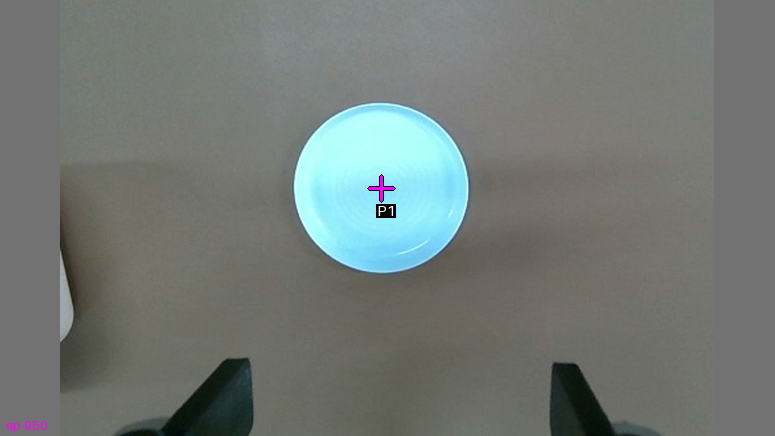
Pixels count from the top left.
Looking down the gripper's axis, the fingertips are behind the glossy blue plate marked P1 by 40 centimeters.
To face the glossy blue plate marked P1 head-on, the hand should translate 5 centimeters left and 1 centimeter up.
